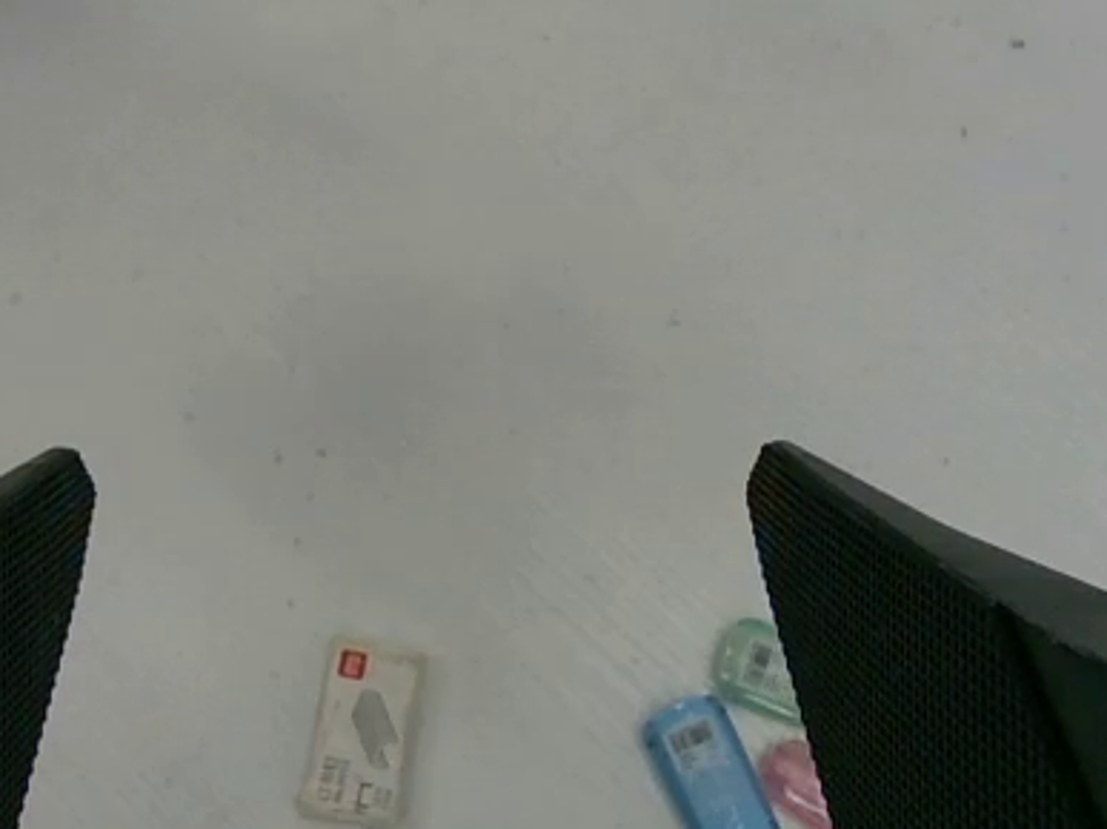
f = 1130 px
**Question:** For a 0.7 in opening, is the small white box at (x=364, y=710) narrow enough? Answer yes or no.
**Answer:** No.

**Question:** Guess the length of the small white box at (x=364, y=710). Use inches. Just the number.
**Answer:** 2.1

**Question:** Estimate the camera's range to the small white box at (x=364, y=710). Use inches. Just the number.
**Answer:** 13.8

